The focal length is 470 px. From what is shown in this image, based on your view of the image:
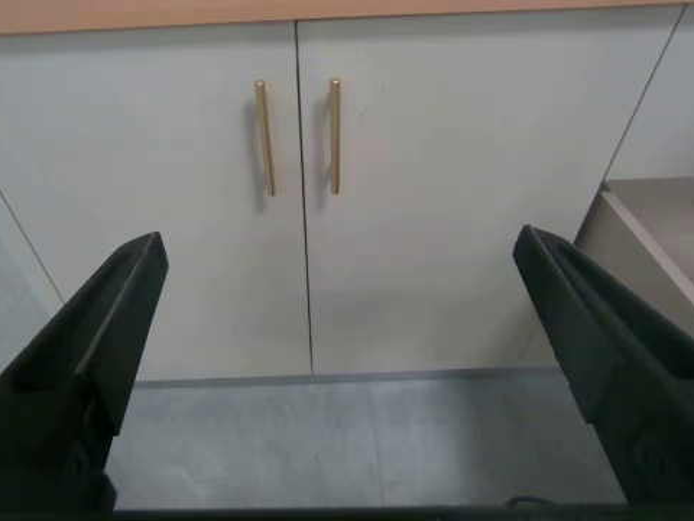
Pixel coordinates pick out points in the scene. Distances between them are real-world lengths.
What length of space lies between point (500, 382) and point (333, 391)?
1.268 feet

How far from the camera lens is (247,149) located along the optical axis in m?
0.582

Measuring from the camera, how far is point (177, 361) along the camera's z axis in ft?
2.921

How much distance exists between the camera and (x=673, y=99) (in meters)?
0.593

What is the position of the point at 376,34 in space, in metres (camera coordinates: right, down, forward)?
(0.030, -0.240, 0.501)

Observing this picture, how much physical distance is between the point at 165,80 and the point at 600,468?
1044mm

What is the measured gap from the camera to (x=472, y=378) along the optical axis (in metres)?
1.107

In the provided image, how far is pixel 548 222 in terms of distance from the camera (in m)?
0.716

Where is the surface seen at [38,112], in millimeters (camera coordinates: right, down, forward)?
(-365, -176, 522)

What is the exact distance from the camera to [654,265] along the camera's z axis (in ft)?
2.018

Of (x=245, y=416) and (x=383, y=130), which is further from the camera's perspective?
(x=245, y=416)

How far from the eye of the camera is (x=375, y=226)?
69.0cm

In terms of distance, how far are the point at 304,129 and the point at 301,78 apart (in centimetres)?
6.3

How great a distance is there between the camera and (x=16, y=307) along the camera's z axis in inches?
27.41

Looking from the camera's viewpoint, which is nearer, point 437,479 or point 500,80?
point 500,80

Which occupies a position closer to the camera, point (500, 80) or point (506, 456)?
point (500, 80)

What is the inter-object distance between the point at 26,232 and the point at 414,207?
0.561 meters
